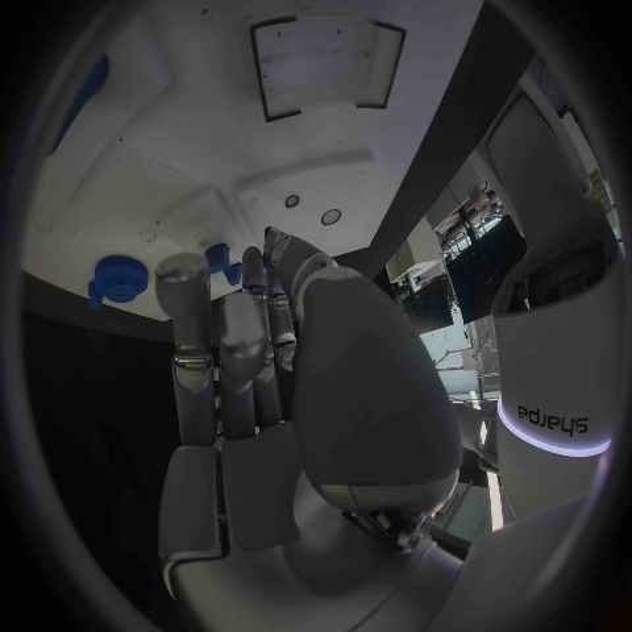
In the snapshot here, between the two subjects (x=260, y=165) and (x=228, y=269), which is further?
(x=228, y=269)

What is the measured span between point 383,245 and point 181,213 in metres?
0.308

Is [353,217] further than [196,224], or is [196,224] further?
[353,217]

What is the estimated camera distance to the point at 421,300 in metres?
1.567

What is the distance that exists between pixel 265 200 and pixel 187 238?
0.250 feet

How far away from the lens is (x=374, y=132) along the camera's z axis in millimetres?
101

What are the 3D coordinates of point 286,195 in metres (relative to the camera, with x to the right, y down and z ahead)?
(-0.021, -0.076, 0.131)

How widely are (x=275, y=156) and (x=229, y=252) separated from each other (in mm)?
99

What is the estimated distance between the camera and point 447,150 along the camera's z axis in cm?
12.3

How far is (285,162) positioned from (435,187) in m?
0.201

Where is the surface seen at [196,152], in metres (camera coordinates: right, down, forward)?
(-0.069, -0.077, 0.076)

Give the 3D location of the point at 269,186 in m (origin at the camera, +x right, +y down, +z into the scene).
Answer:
(-0.032, -0.075, 0.117)

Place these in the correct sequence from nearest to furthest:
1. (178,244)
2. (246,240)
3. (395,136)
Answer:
(395,136) < (178,244) < (246,240)

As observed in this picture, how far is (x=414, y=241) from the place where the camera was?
132.8cm

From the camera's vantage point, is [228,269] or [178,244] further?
[228,269]

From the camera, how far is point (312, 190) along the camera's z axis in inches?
5.32

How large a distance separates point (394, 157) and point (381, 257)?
0.246m

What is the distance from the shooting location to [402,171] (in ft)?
0.476

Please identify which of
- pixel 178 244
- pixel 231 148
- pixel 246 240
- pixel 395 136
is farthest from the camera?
pixel 246 240

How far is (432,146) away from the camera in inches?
4.68

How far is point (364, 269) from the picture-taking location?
1.286ft

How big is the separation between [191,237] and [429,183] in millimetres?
268

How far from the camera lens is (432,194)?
0.192 metres
